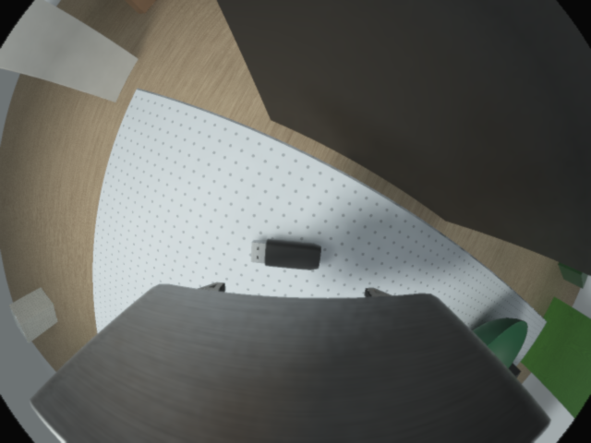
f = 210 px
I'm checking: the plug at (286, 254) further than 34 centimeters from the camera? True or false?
False.
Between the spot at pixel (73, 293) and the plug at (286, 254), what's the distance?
188.6 centimeters.
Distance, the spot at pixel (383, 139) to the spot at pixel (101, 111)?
131.8 centimeters.
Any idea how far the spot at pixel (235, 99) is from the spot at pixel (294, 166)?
73.5 centimeters.
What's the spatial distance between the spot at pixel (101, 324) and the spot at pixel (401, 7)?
47.9 centimeters.
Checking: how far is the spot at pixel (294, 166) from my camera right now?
14.7 centimeters.
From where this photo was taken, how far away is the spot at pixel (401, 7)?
8.9 centimeters.
